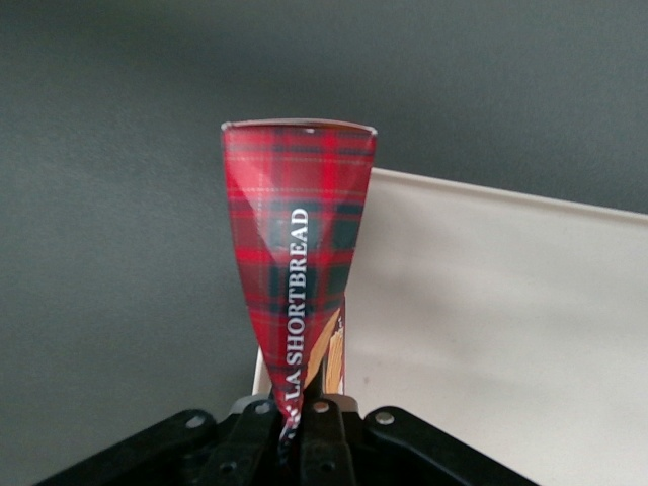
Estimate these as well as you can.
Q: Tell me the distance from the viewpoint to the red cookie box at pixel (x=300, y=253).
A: I'd say 3.8 inches.
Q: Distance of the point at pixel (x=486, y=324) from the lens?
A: About 9.8 inches from the camera.
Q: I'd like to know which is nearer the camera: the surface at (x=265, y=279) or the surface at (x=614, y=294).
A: That's the surface at (x=265, y=279).
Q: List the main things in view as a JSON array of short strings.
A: ["red tartan shortbread package", "black gripper", "off-white panel", "dark grey surface"]
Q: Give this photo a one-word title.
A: Shortbread
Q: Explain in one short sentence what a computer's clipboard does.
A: It temporarily holds copied or cut data so that it can be pasted elsewhere.
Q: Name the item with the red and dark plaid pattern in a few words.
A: A shortbread package
